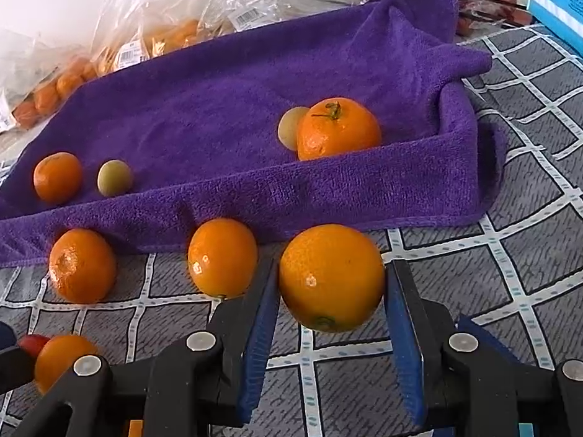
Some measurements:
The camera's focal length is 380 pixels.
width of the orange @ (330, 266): 3 centimeters
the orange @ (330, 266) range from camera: 11 centimeters
